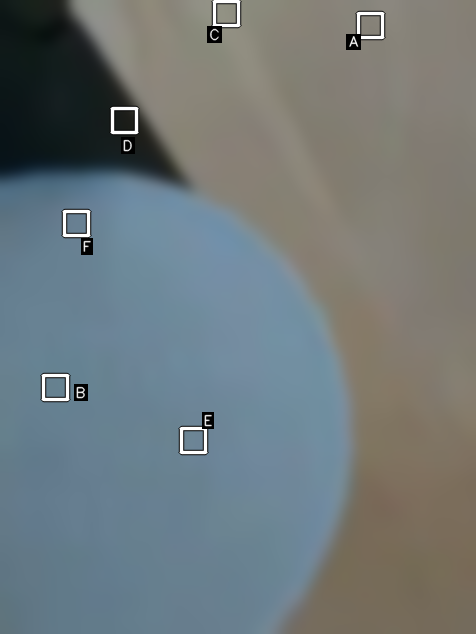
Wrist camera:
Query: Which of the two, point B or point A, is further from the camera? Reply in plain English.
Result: It's point A.
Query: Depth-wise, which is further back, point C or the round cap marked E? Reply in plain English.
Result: The farther one is point C.
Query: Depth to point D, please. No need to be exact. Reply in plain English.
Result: 82 millimeters, roughly.
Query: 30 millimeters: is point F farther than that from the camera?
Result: Yes
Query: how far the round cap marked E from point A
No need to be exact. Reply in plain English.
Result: Looks like 98 millimeters.
